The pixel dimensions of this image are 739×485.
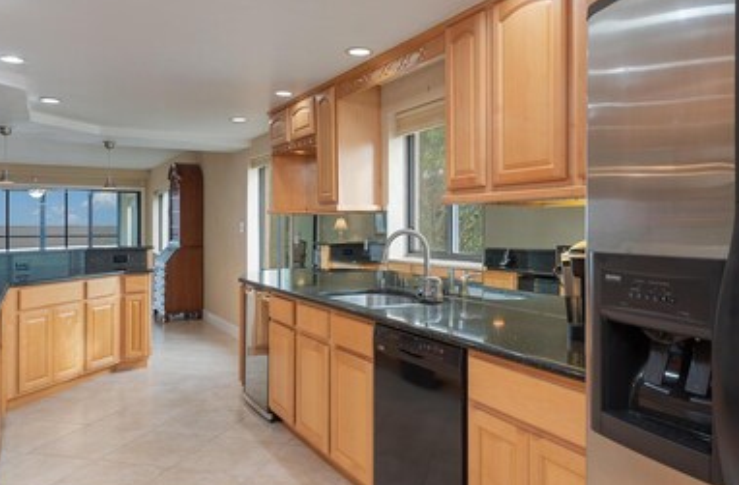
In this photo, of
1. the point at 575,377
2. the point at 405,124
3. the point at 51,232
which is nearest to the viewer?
the point at 575,377

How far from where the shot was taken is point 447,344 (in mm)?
2086

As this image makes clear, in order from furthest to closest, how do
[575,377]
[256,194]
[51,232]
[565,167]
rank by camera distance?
1. [51,232]
2. [256,194]
3. [565,167]
4. [575,377]

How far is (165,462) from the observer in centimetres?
322

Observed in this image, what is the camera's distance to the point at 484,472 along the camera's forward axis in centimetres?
193

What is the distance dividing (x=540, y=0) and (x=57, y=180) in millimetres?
10558

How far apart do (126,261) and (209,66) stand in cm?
252

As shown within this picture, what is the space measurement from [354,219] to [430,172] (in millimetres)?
746

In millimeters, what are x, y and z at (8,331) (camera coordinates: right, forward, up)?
(-2492, 4122, -615)

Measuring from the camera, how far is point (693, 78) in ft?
3.57

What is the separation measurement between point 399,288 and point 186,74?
199 cm

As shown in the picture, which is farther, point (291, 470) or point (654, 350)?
point (291, 470)

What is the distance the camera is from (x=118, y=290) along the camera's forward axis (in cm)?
533

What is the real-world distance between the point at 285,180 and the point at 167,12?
226cm

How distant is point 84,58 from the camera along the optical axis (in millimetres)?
3513

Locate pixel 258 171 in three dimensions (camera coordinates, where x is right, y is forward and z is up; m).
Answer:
(-1.27, 6.75, 0.82)

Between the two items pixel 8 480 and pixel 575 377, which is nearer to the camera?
pixel 575 377

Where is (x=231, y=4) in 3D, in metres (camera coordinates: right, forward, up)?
(-0.61, 2.61, 1.06)

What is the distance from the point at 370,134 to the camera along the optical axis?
3968 millimetres

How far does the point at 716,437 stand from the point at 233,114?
4.80 meters

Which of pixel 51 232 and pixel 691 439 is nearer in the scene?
pixel 691 439

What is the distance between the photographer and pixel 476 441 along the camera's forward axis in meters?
1.96

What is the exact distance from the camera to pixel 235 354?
6053 millimetres
